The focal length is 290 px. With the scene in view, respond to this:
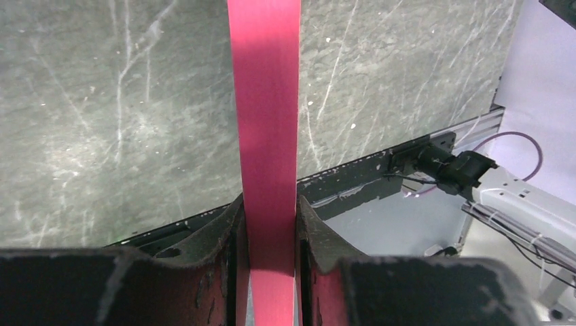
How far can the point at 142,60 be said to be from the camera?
0.329 m

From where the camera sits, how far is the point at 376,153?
588mm

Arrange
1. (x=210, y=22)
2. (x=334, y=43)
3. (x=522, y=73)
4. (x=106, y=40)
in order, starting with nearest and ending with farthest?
(x=106, y=40), (x=210, y=22), (x=334, y=43), (x=522, y=73)

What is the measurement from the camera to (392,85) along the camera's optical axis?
526 millimetres

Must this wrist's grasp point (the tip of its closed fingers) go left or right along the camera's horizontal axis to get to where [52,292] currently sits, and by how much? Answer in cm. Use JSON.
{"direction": "left", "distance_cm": 2.0}

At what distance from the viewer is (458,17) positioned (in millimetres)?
529

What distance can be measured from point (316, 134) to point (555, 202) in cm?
38.6

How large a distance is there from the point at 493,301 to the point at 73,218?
451mm

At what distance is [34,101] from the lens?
0.983 feet

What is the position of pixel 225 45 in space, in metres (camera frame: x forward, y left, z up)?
(0.363, 0.076, 0.149)

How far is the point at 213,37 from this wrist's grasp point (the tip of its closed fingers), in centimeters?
27.8

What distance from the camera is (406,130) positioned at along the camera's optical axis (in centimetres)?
60.1

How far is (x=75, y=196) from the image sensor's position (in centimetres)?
35.9

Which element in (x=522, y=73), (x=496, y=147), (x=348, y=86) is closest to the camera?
(x=348, y=86)

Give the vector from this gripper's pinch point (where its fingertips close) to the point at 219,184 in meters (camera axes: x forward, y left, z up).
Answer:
(0.299, 0.098, -0.012)

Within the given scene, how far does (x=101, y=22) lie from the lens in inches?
11.67

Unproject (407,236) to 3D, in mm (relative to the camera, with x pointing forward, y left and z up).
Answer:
(801, -329, -197)

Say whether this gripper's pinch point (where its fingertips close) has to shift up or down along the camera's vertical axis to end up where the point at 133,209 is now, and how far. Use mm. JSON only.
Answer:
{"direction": "down", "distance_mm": 44}

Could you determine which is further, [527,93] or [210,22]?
[527,93]

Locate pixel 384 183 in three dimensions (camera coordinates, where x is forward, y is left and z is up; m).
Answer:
(0.636, -0.210, -0.039)

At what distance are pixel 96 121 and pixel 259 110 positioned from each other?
32.0cm

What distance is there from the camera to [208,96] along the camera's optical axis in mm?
381

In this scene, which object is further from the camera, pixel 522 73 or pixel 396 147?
pixel 522 73

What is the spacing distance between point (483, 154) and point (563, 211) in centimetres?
39.7

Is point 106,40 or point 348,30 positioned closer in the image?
point 106,40

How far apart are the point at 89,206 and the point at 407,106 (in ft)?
1.810

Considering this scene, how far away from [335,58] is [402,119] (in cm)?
21.7
